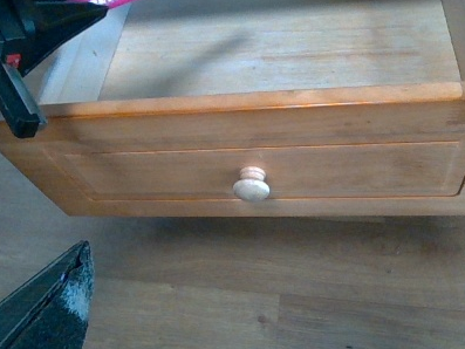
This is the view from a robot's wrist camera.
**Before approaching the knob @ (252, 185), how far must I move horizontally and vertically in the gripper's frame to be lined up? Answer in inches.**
Right: 0.1 in, down: 4.3 in

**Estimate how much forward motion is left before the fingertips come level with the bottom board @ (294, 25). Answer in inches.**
15.3 in

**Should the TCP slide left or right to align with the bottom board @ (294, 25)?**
Right

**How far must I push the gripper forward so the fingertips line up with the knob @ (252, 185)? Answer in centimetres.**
18.3 cm

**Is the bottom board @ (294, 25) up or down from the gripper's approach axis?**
Down

